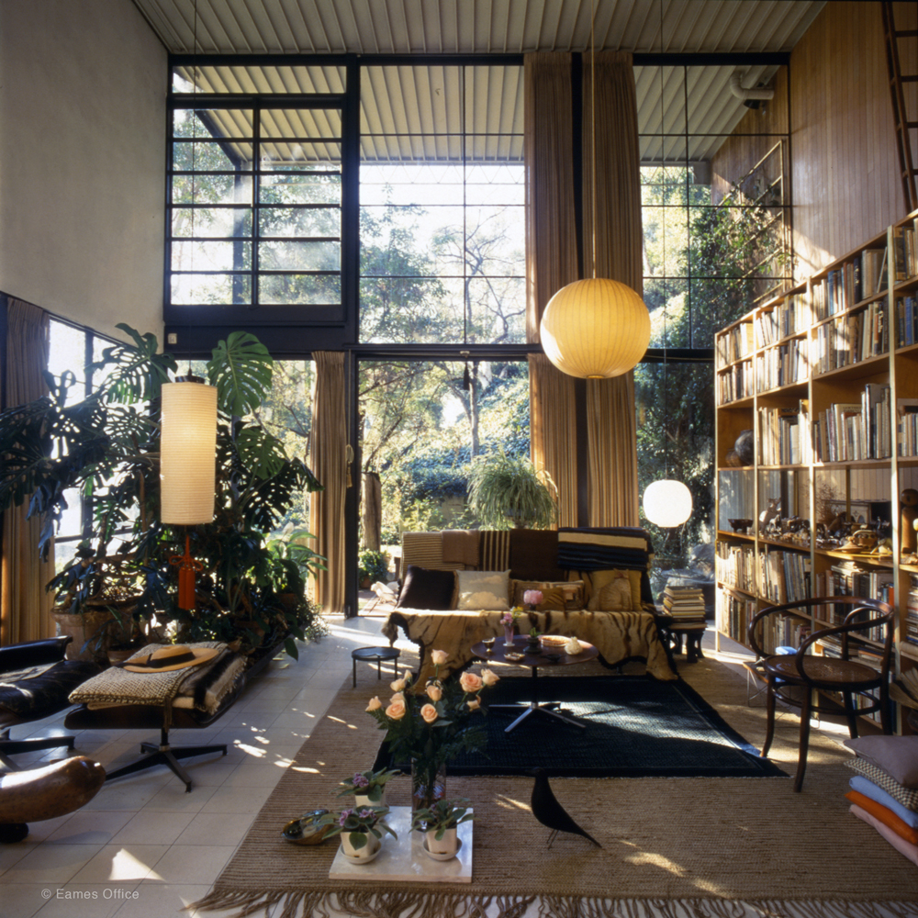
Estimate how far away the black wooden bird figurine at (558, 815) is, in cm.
248.6
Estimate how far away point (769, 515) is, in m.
4.871
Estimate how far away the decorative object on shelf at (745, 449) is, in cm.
510.5
